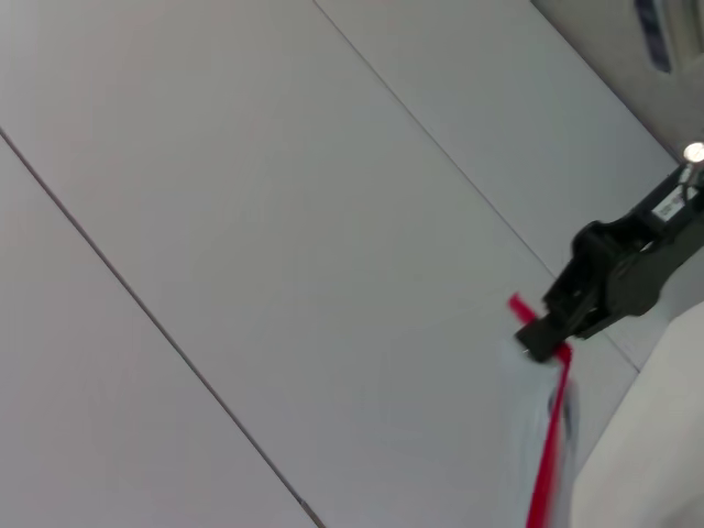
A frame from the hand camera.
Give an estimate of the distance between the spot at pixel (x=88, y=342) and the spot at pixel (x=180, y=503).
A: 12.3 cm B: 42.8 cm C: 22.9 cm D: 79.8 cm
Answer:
A
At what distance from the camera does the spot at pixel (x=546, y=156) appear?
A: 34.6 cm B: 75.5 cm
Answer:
B
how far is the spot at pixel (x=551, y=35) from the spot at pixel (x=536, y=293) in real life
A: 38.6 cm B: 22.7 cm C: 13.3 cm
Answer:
A
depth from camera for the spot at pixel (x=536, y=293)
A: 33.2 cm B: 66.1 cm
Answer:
B
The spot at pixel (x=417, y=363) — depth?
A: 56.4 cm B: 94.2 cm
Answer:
A
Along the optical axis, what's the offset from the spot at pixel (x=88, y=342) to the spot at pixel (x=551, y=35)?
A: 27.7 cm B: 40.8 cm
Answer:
B
